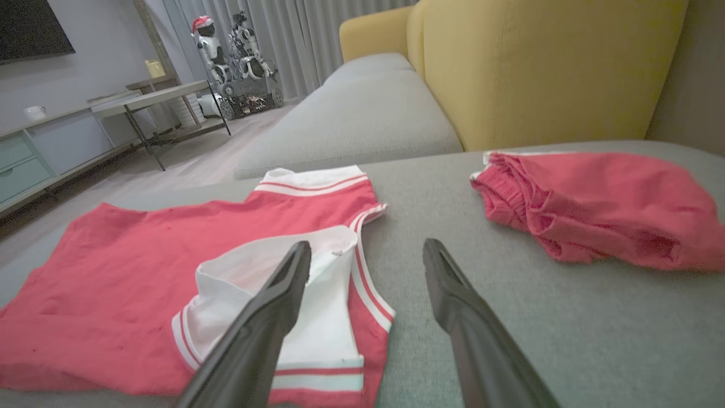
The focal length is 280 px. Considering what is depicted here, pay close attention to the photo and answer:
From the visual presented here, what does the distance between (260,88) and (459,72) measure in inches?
121.24

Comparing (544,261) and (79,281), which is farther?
(79,281)

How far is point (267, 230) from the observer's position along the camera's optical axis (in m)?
0.308

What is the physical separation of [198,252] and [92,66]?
318.9 centimetres

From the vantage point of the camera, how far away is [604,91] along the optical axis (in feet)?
1.460

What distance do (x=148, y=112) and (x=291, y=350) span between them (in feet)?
10.565

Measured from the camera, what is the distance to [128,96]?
228.2 cm

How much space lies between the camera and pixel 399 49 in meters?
2.459

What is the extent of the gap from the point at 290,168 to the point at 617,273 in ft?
1.948

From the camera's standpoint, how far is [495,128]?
0.522m

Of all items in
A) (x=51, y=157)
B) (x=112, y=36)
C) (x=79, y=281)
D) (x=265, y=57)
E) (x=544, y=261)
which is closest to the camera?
(x=544, y=261)

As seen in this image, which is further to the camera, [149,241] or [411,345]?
[149,241]

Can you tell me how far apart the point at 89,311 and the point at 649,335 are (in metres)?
0.444

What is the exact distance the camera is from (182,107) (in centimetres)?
291.3

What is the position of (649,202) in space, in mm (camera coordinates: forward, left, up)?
(213, -228, 19)

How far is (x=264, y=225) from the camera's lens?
1.042 ft

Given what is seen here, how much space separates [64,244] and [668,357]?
606 millimetres

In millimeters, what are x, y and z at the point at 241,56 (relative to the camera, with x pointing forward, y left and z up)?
(3043, 1342, 1876)

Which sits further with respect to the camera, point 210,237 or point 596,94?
point 596,94

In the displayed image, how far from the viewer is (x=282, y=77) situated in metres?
3.505

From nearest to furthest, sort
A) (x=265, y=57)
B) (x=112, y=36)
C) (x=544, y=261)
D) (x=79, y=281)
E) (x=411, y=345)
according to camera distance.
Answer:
(x=411, y=345), (x=544, y=261), (x=79, y=281), (x=112, y=36), (x=265, y=57)

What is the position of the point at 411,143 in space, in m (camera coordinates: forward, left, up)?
(0.604, -0.105, 0.181)

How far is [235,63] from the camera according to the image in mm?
3110
